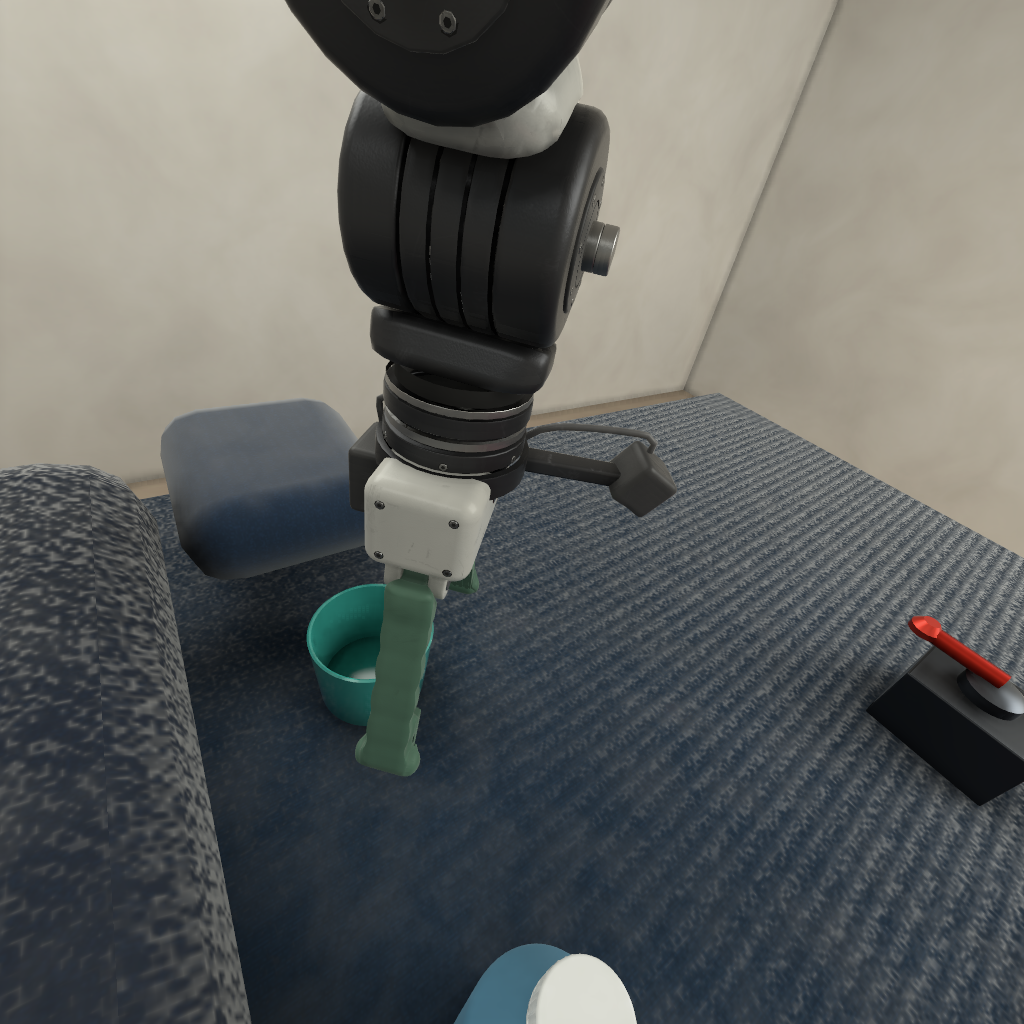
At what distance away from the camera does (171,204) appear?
4.185ft

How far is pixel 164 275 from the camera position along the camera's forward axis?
1.352 metres

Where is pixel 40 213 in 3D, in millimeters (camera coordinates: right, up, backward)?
(-1114, 705, -1159)

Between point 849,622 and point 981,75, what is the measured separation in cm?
243.9

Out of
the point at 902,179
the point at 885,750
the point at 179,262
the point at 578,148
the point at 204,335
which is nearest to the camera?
the point at 578,148

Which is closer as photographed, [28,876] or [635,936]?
[28,876]

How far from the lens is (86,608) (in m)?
0.255

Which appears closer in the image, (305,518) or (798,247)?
(305,518)

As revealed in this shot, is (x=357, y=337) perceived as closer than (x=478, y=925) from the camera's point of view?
No

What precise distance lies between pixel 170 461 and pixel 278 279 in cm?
132.8

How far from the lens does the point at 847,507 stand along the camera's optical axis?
0.788 meters

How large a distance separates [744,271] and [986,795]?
2.796m

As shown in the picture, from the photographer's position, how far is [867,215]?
2.124 m

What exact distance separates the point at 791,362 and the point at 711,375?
1.520 feet

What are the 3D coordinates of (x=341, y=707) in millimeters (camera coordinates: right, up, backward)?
(-129, -148, -373)

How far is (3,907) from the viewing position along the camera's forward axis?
0.159 metres

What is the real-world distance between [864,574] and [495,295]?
706 mm

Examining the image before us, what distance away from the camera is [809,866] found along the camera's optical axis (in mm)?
361

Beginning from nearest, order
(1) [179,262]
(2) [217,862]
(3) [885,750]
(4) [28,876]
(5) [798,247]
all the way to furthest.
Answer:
(4) [28,876], (2) [217,862], (3) [885,750], (1) [179,262], (5) [798,247]

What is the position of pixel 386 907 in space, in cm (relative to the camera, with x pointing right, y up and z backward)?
(-7.8, -24.5, -30.4)

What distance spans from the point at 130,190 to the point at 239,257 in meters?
0.264

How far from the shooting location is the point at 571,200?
0.135 m

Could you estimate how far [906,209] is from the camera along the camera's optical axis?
201.4 centimetres
